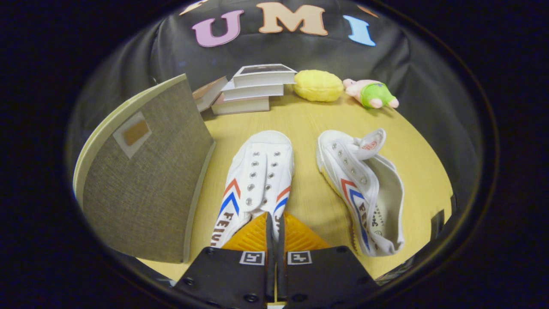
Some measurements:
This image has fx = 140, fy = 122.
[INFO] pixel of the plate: no plate visible
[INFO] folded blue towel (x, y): folded blue towel not visible
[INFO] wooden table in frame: YES
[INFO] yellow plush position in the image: (318, 86)
